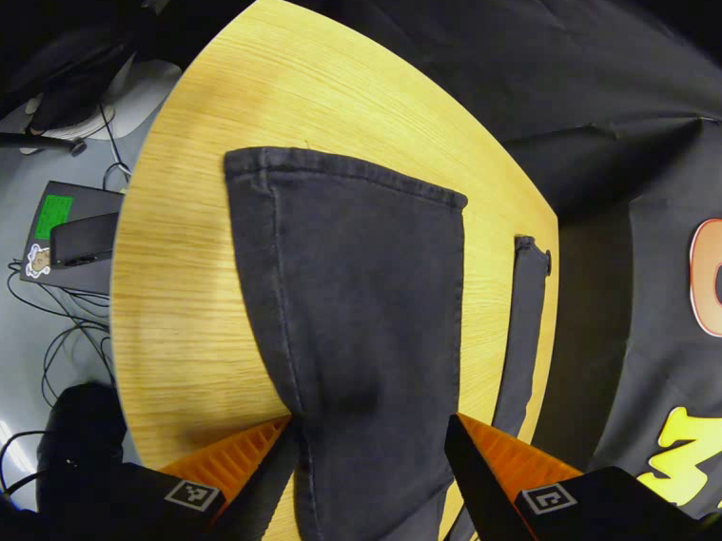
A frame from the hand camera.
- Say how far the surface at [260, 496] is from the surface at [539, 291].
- about 49.9 cm
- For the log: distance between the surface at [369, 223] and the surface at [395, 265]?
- about 3.5 cm
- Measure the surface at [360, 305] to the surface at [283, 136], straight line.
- about 11.4 cm
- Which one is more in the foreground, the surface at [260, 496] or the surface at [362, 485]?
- the surface at [260, 496]
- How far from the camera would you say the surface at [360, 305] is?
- about 16.9 cm
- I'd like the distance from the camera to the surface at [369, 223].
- about 17.7 cm
